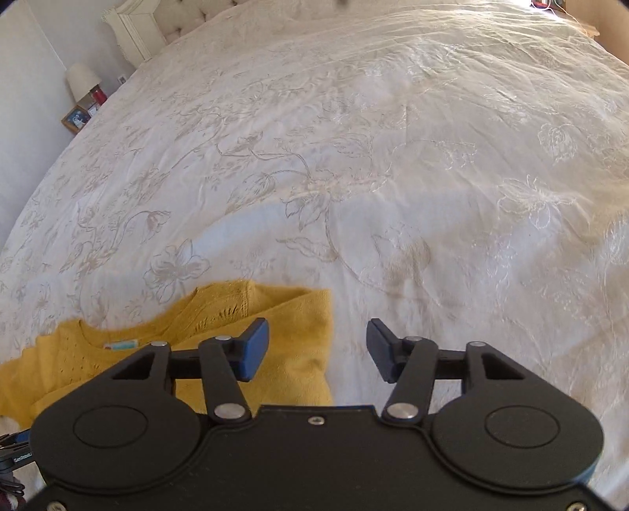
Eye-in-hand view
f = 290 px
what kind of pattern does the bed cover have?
it has a floral pattern with flowers, leaves and curling stems.
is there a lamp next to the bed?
yes, in the far left corner
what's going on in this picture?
a black gripper with blue-tipped jaws is held over a bed with a pale cover, with a mustard yellow knit garment lying near the front.
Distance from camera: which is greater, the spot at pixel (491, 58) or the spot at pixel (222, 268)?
It's the spot at pixel (491, 58).
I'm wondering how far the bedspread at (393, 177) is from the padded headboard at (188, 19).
Approximately 1.52 meters.
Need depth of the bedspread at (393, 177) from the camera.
About 0.25 meters from the camera.
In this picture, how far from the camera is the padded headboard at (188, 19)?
Close to 1.00 meters.
